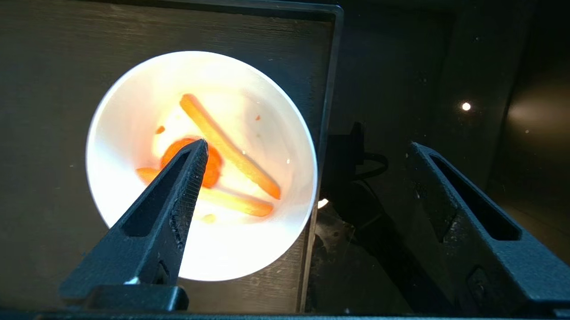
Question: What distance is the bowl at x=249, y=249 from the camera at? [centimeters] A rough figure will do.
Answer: 17 cm

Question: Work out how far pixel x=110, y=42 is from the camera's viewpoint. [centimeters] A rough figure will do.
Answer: 18 cm

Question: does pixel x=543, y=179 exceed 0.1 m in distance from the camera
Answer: Yes

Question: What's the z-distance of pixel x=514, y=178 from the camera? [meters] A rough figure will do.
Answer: 0.18 m

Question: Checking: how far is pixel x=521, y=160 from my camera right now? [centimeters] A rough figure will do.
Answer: 18 cm

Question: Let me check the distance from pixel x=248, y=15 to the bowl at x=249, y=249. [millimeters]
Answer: 137 mm

